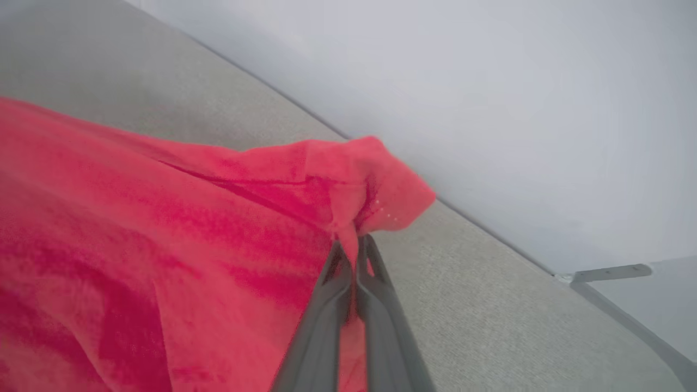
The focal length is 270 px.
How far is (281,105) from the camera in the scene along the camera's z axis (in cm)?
34.4

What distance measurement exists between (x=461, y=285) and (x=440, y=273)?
26 mm

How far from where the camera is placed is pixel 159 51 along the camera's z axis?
0.351 m

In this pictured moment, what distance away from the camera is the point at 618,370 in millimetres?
284

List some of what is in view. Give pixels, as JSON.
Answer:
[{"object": "grey wall", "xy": [490, 82]}, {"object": "garment", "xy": [375, 185]}]

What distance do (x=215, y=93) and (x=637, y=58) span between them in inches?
16.46

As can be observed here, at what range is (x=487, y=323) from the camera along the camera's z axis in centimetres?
27.6

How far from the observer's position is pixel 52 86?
31.2 centimetres

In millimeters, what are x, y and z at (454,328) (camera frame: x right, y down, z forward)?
(107, 134, 269)

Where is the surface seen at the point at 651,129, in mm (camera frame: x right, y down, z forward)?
(278, -59, 234)

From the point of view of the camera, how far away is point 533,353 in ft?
0.895

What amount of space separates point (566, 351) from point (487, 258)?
0.125m

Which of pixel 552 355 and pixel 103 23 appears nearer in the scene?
pixel 552 355

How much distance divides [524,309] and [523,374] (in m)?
0.063

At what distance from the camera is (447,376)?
25.2 cm

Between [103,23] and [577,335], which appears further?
[103,23]

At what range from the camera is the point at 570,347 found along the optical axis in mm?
282

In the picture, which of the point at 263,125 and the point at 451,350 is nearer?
the point at 451,350
